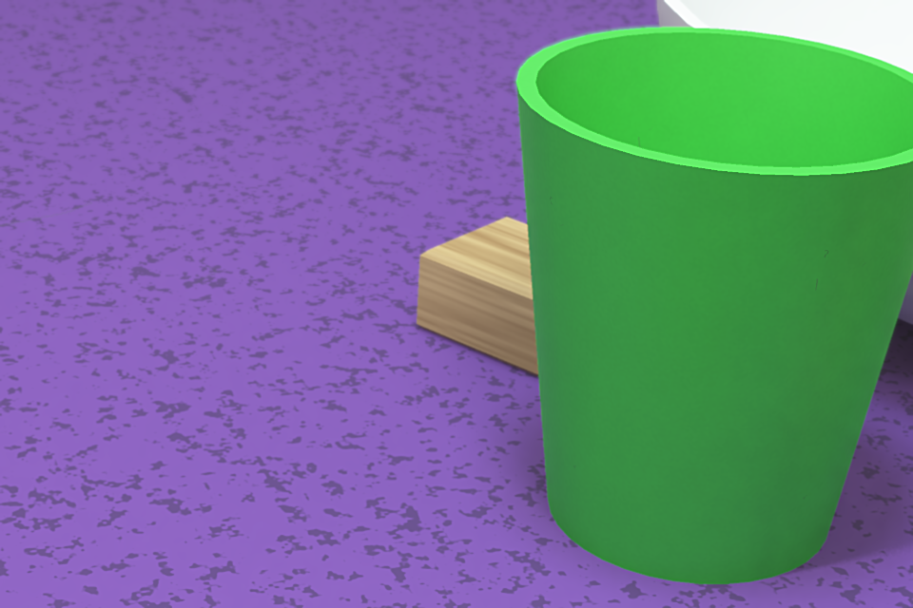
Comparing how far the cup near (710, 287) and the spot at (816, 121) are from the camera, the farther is the spot at (816, 121).
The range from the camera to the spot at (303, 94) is 54cm.
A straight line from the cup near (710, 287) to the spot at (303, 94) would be 25cm long.
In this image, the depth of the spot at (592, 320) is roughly 31cm.
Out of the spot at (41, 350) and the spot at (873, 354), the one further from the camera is the spot at (41, 350).
